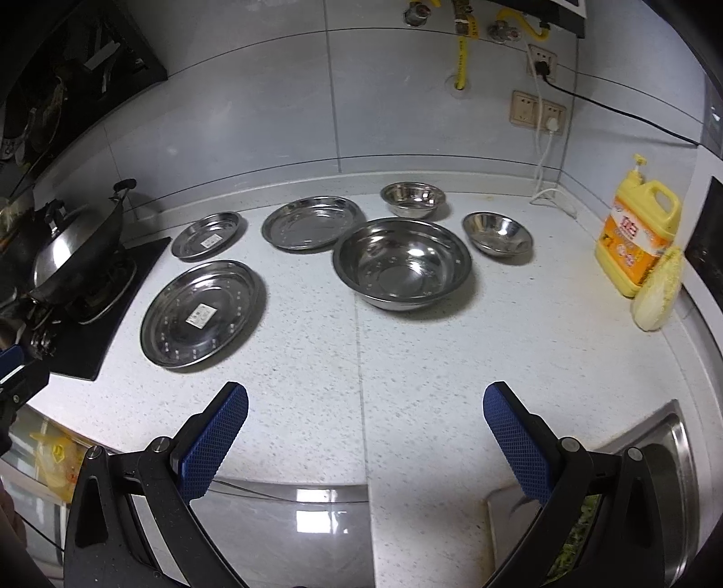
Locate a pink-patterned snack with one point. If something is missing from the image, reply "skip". skip
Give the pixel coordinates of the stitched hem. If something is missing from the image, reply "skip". skip
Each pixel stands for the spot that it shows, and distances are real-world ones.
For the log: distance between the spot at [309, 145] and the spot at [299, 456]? 54.5 cm.
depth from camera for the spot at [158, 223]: 55.9 cm.
